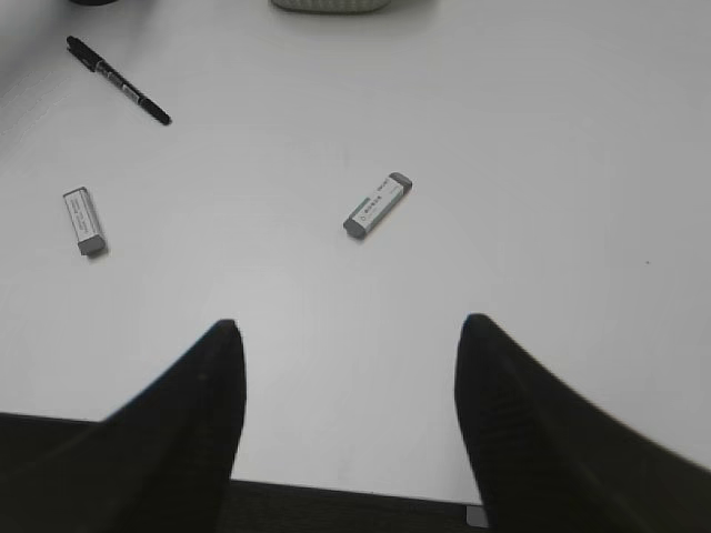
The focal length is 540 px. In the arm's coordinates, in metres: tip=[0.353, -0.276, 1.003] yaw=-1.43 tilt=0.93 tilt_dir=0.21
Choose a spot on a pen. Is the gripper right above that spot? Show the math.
Pen: at (117, 81)
Spot straight below the gripper: (384, 471)
Gap right in the image ≈ -0.209 m
Gap up in the image ≈ 0.305 m
Image right, in the arm's axes = (cos(yaw), sin(yaw)) = (cos(-1.43), sin(-1.43)) = (0.140, -0.990)
Image up, in the arm's axes = (-sin(yaw), cos(yaw)) = (0.990, 0.140)
Move = gap right × image right + gap up × image up = -0.209 × (0.140, -0.990) + 0.305 × (0.990, 0.140) = (0.273, 0.250) m
Goal = tip + move = (0.353, -0.276) + (0.273, 0.250) = (0.626, -0.026) m
Distance to move = √(0.273² + 0.250²) = 0.370 m
Lined up (within 0.02 m)? 0.370 ≥ 0.02, so no
